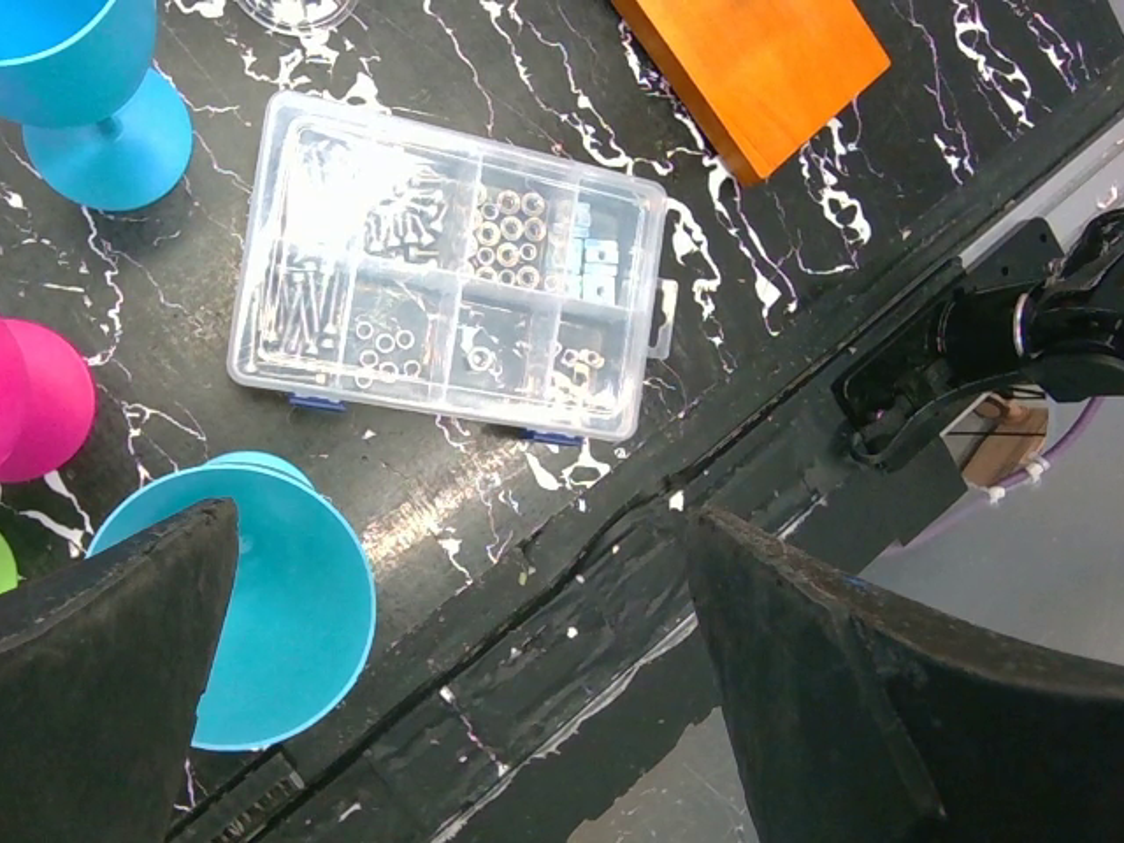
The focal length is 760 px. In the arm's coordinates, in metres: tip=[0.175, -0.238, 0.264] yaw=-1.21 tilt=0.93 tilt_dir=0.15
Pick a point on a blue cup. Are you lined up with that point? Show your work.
Blue cup: at (301, 613)
Spot straight below the gripper: (333, 472)
Offset right in the picture ≈ -0.023 m
Offset up in the picture ≈ -0.044 m
Picture right, in the arm's axes = (cos(yaw), sin(yaw)) = (cos(-1.21), sin(-1.21)) = (0.353, -0.936)
Picture up, in the arm's axes = (-sin(yaw), cos(yaw)) = (0.936, 0.353)
Move = offset right * picture right + offset up * picture up = -0.023 * (0.353, -0.936) + (-0.044) * (0.936, 0.353) = (-0.049, 0.006) m
New position = tip + move = (0.175, -0.238) + (-0.049, 0.006) = (0.126, -0.232) m
Distance to move = sqrt((-0.049)^2 + 0.006^2) = 0.049 m
Lined up (within 0.02 m)? 0.049 >= 0.02, so no
